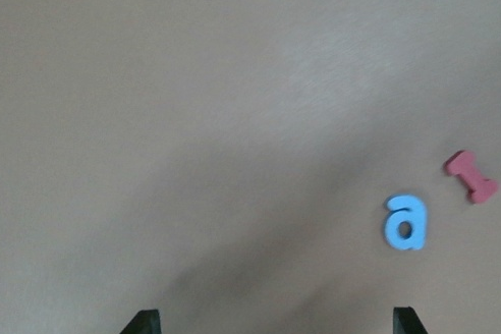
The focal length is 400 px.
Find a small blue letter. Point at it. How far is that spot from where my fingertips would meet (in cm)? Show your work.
Where the fingertips would meet: at (277, 314), depth ≈ 16.4 cm
Small blue letter: at (406, 207), depth ≈ 23.5 cm
Forward = object depth - fingertip depth = 23.5 - 16.4 = 7.1 cm
Right of the fingertips ≈ 7.2 cm
Down from the fingertips ≈ -3.8 cm
Straight-line distance = √(forward² + right² + down²) = √(7.1² + 7.2² + (-3.8)²) = 10.8 cm
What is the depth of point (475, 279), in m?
0.246
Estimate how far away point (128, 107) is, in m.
0.231
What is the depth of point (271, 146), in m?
0.236
